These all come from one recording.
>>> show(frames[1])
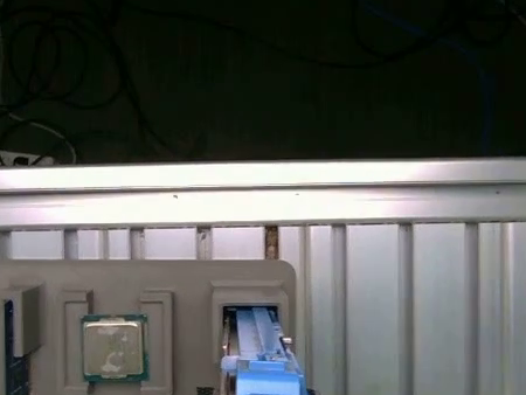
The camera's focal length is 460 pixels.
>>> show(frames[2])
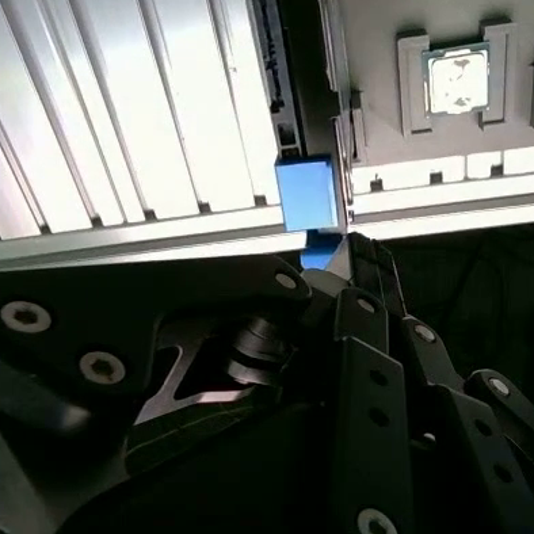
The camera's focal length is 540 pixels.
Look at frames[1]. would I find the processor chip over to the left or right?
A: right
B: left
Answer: B
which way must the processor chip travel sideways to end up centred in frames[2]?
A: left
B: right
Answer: A
